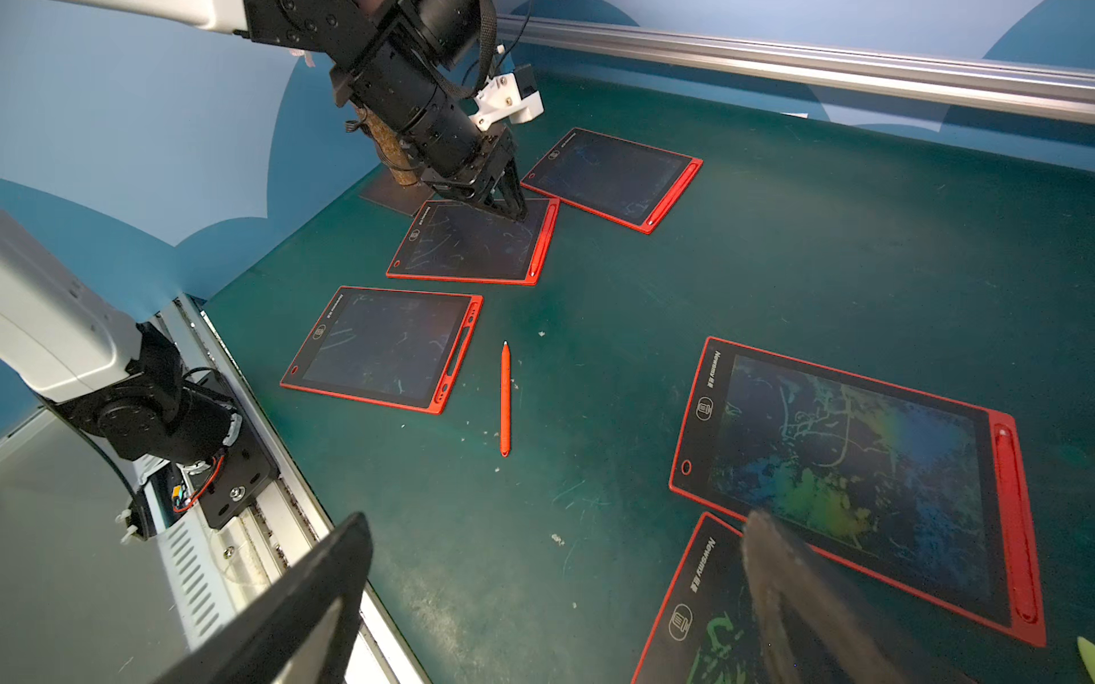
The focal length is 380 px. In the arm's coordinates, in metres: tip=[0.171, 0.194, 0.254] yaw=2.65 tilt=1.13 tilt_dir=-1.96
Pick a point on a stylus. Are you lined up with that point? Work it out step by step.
Stylus: pixel (503, 433)
Where the gripper would land, going straight down: (618, 603)
Gap right in the picture ≈ -0.098 m
Gap up in the picture ≈ 0.128 m
Picture right, in the arm's axes = (cos(yaw), sin(yaw)) = (cos(2.65), sin(2.65)) = (-0.882, 0.472)
Picture up, in the arm's axes = (-sin(yaw), cos(yaw)) = (-0.472, -0.882)
Move = gap right × picture right + gap up × picture up = -0.098 × (-0.882, 0.472) + 0.128 × (-0.472, -0.882) = (0.026, -0.159) m
New position = tip + move = (0.171, 0.194) + (0.026, -0.159) = (0.197, 0.035) m
Distance to move = √(0.026² + (-0.159)²) = 0.161 m
Lined up (within 0.02 m)? 0.161 ≥ 0.02, so no
